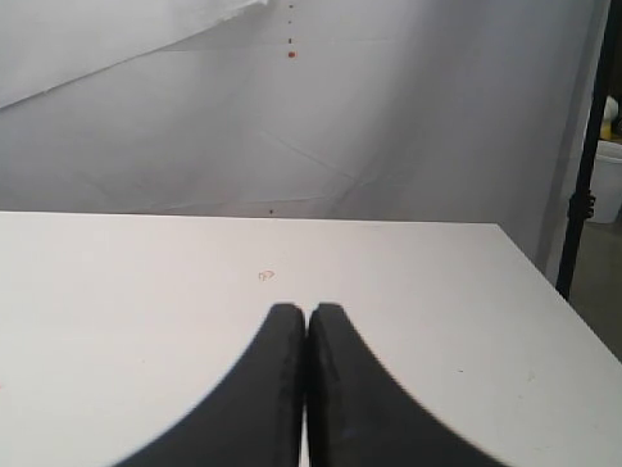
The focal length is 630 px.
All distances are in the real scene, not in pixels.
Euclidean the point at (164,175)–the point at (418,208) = 41 cm
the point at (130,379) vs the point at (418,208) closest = the point at (130,379)
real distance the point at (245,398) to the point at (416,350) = 45 cm
